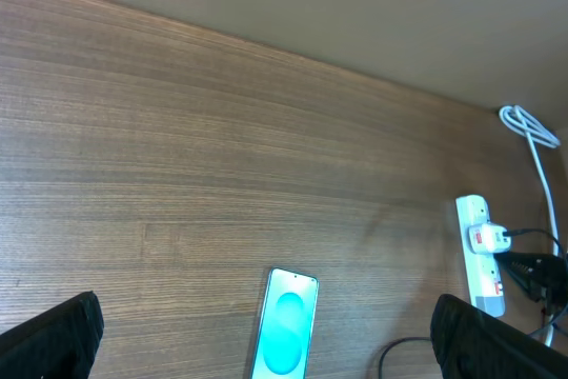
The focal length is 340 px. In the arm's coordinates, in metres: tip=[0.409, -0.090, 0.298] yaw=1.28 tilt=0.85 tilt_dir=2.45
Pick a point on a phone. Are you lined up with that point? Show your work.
Phone: at (288, 308)
Going straight down, the gripper lands at: (151, 301)
Error right in the picture ≈ 0.163 m
Error up in the picture ≈ -0.008 m
Picture right, in the arm's axes = (cos(yaw), sin(yaw)) = (cos(1.28), sin(1.28)) = (0.287, 0.958)
Picture up, in the arm's axes = (-sin(yaw), cos(yaw)) = (-0.958, 0.287)
Move = error right × picture right + error up × picture up = 0.163 × (0.287, 0.958) + (-0.008) × (-0.958, 0.287) = (0.054, 0.154) m
New position = tip + move = (0.409, -0.090) + (0.054, 0.154) = (0.463, 0.064) m
Distance to move = √(0.054² + 0.154²) = 0.163 m
Lined up (within 0.02 m)? 0.163 ≥ 0.02, so no
